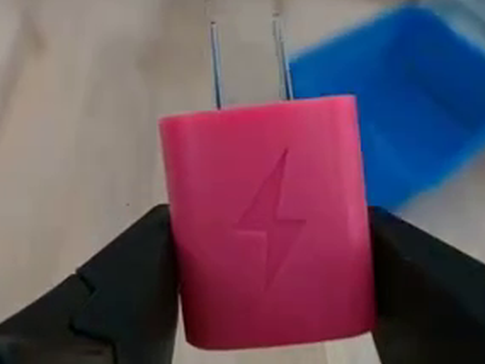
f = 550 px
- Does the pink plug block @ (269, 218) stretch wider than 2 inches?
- no
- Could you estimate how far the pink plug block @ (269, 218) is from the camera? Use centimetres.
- around 8.5 centimetres
